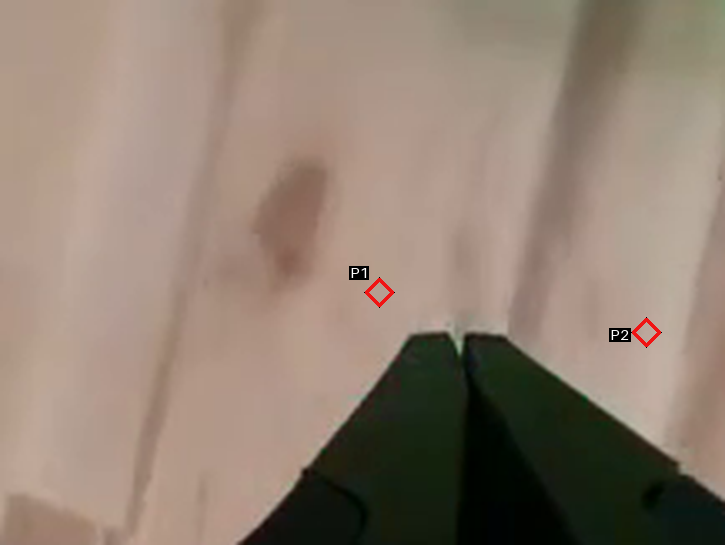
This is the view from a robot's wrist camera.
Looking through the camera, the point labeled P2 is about 276 millimeters away.
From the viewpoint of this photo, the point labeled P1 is 297 millimeters away.
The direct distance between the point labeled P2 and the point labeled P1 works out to 71 millimeters.
